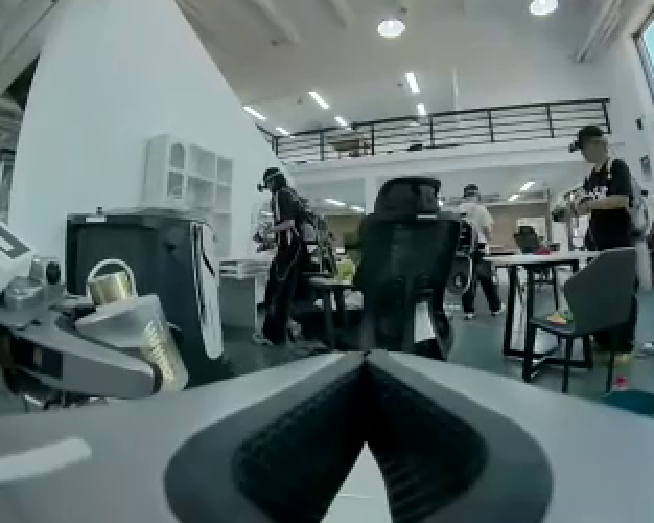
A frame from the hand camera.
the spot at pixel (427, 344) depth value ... 1.22 metres
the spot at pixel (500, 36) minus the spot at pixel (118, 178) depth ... 2.16 metres
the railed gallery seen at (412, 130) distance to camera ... 5.51 metres
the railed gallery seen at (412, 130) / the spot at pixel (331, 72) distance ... 2.03 metres
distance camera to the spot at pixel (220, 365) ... 1.72 metres
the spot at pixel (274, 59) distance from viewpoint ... 5.76 metres
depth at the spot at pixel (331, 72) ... 5.51 metres
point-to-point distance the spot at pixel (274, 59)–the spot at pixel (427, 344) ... 6.59 metres
